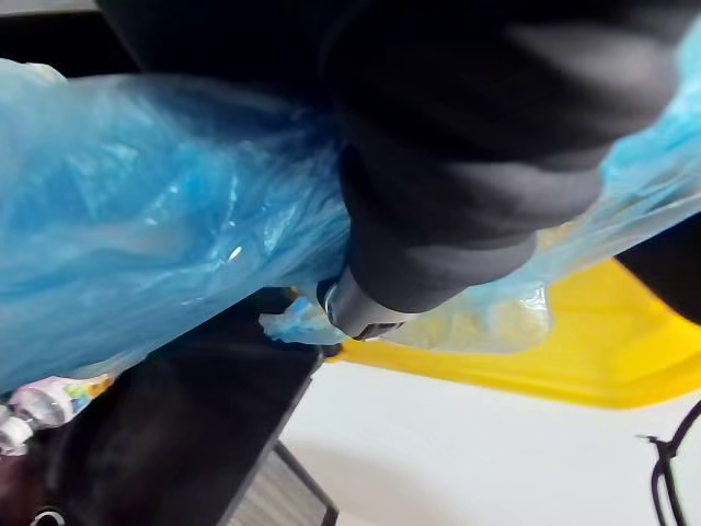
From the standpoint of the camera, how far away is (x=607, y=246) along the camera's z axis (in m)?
0.11

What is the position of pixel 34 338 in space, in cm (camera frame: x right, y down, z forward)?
(-8.9, 1.8, 9.1)

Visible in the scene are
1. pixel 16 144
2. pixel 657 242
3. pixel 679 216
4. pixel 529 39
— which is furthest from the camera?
pixel 657 242

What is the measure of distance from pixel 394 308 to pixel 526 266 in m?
0.05

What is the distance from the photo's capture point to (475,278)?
0.09 metres

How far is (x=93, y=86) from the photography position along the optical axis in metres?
0.07

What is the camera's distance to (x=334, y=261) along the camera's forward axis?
0.355 feet

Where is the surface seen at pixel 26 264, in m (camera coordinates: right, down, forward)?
(-0.077, -0.002, 0.077)

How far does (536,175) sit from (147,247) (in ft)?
0.29

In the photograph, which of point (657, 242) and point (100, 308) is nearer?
point (100, 308)

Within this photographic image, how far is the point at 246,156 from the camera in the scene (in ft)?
0.27

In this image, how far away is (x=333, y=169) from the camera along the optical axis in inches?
3.42

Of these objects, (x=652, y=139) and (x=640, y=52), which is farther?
(x=652, y=139)

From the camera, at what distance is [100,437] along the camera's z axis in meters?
0.38

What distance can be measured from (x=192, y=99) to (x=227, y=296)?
0.05m

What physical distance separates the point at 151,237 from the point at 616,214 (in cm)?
12.7

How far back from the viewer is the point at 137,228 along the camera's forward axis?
0.08 m

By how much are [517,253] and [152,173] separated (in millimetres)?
89

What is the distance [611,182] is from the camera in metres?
0.08

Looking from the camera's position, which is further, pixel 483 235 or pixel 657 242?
pixel 657 242

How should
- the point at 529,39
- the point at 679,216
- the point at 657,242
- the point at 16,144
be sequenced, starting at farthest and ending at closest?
1. the point at 657,242
2. the point at 679,216
3. the point at 16,144
4. the point at 529,39

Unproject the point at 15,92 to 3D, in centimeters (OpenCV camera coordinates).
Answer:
(-7.4, -3.9, 7.1)
